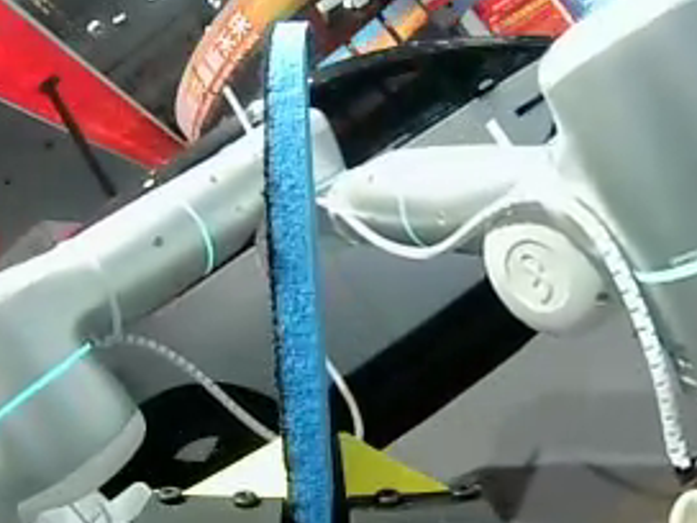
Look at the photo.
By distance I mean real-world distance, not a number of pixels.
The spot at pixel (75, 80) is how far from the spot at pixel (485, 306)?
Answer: 5739 millimetres
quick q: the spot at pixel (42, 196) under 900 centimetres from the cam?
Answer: yes
